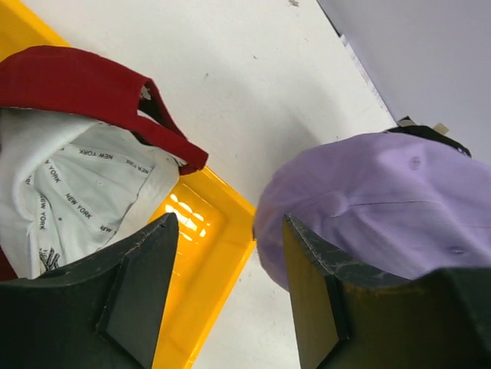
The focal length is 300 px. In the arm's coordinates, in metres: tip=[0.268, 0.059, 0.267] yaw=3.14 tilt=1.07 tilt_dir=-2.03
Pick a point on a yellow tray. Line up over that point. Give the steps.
Yellow tray: pixel (215, 247)
Spot straight below the gripper: (104, 205)
Error right in the picture ≈ 0.157 m
Error up in the picture ≈ -0.066 m
Picture right, in the arm's axes = (cos(yaw), sin(yaw)) = (cos(3.14), sin(3.14)) = (-1.000, 0.002)
Picture up, in the arm's axes = (-sin(yaw), cos(yaw)) = (-0.002, -1.000)
Move = error right * picture right + error up * picture up = 0.157 * (-1.000, 0.002) + (-0.066) * (-0.002, -1.000) = (-0.157, 0.066) m
Target = tip + move = (0.268, 0.059) + (-0.157, 0.066) = (0.111, 0.125) m
Distance to move = sqrt((-0.157)^2 + 0.066^2) = 0.170 m
Lined up to begin with (within 0.02 m)? 0.170 >= 0.02, so no
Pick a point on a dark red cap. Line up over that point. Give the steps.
Dark red cap: pixel (55, 78)
Spot straight below the gripper: (104, 205)
Error right in the picture ≈ -0.063 m
Error up in the picture ≈ 0.090 m
Picture right, in the arm's axes = (cos(yaw), sin(yaw)) = (cos(3.14), sin(3.14)) = (-1.000, 0.002)
Picture up, in the arm's axes = (-sin(yaw), cos(yaw)) = (-0.002, -1.000)
Move = error right * picture right + error up * picture up = -0.063 * (-1.000, 0.002) + 0.090 * (-0.002, -1.000) = (0.063, -0.090) m
Target = tip + move = (0.268, 0.059) + (0.063, -0.090) = (0.331, -0.031) m
Distance to move = sqrt(0.063^2 + (-0.090)^2) = 0.110 m
Lined up to begin with (within 0.02 m)? 0.110 >= 0.02, so no
